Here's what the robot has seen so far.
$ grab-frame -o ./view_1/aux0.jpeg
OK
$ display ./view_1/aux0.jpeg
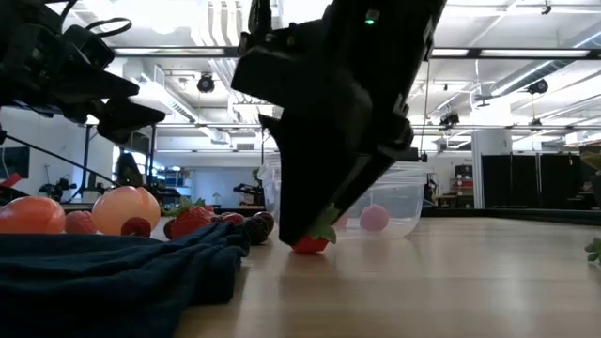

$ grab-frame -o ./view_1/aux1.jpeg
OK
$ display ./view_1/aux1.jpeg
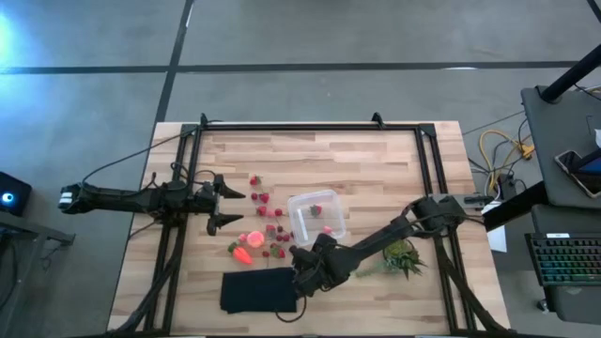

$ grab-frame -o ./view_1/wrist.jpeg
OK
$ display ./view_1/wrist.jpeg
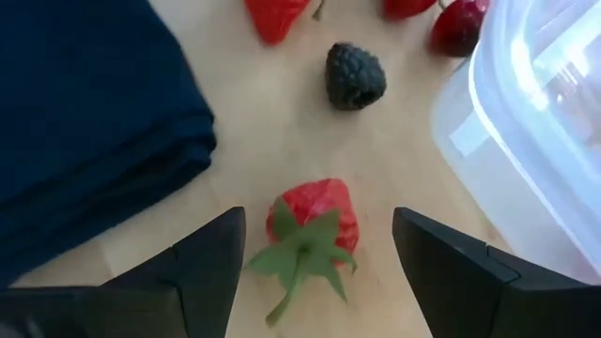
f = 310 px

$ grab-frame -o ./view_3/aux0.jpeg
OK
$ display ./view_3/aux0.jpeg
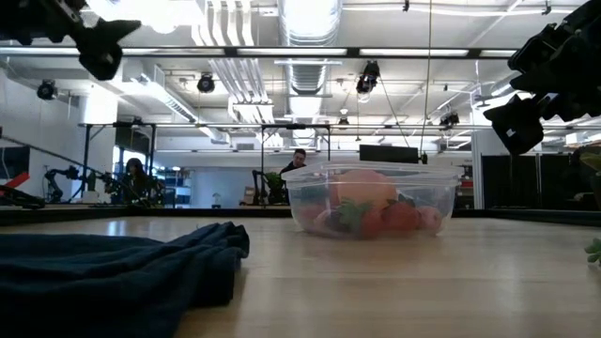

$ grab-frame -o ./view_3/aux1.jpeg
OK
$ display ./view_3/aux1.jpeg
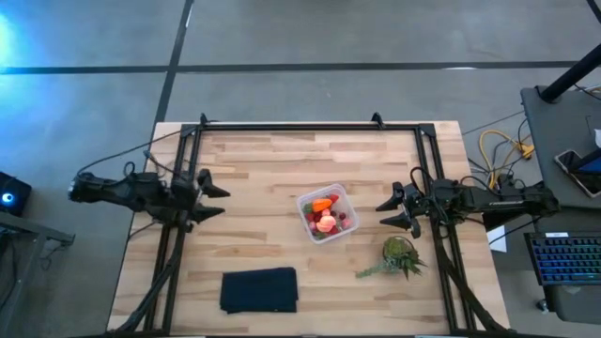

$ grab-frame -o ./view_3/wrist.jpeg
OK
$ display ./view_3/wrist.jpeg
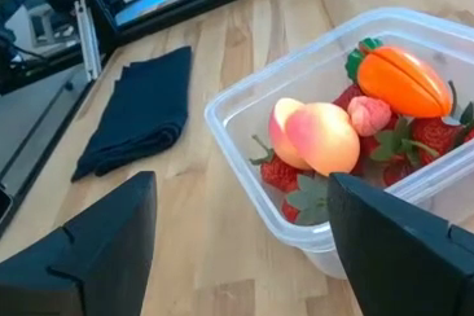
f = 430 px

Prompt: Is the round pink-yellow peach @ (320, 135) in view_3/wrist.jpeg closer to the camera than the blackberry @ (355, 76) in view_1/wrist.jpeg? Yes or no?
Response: no

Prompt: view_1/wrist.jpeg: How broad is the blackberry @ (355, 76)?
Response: 2.3 cm

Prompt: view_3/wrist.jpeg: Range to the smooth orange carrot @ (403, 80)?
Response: 23.8 cm

